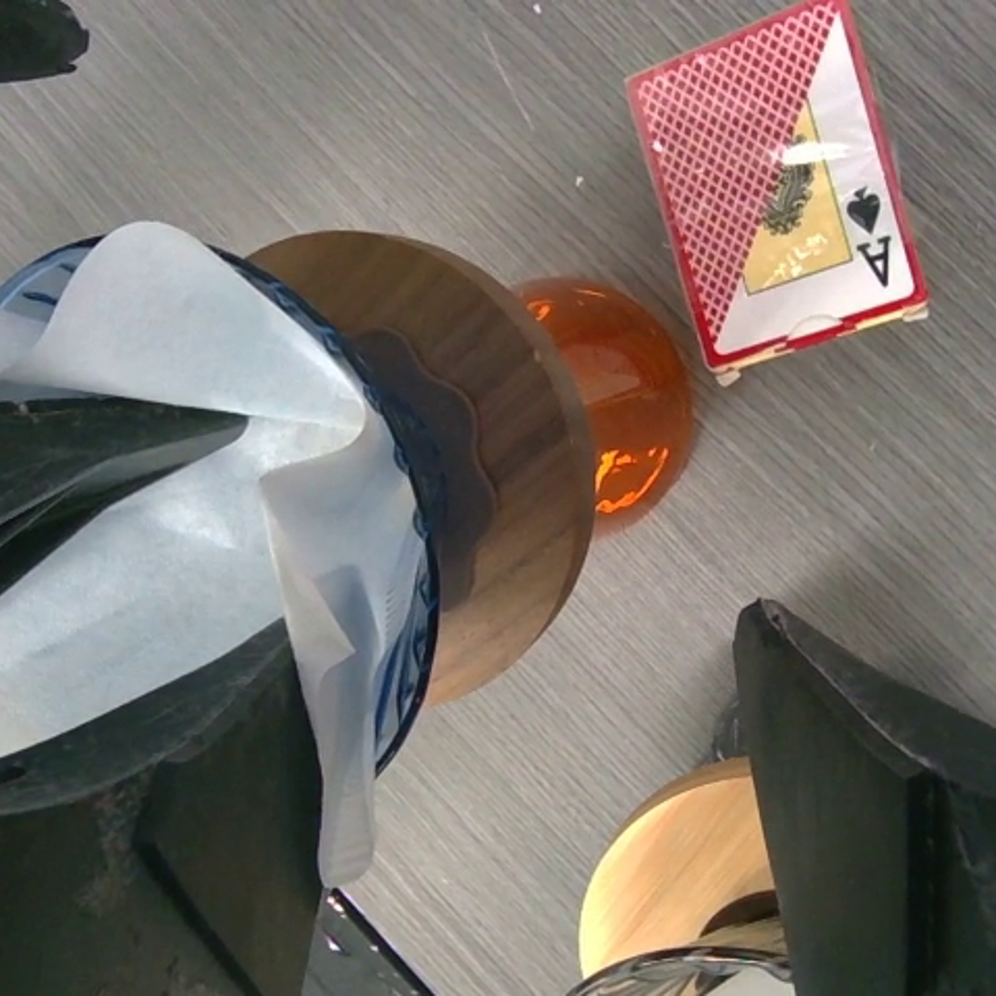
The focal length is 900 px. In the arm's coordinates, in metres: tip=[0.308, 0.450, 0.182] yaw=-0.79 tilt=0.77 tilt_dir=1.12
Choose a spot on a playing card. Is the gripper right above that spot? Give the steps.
Playing card: at (762, 140)
Where the gripper would land: (591, 582)
Offset right in the picture ≈ 0.019 m
Offset up in the picture ≈ 0.105 m
Picture right, in the arm's axes = (cos(yaw), sin(yaw)) = (cos(-0.79), sin(-0.79)) = (0.704, -0.710)
Picture up, in the arm's axes = (-sin(yaw), cos(yaw)) = (0.710, 0.704)
Move = offset right * picture right + offset up * picture up = 0.019 * (0.704, -0.710) + 0.105 * (0.710, 0.704) = (0.088, 0.060) m
Target = tip + move = (0.308, 0.450) + (0.088, 0.060) = (0.396, 0.510) m
Length of the move = sqrt(0.088^2 + 0.060^2) = 0.107 m
Lined up (within 0.02 m)? 0.107 >= 0.02, so no
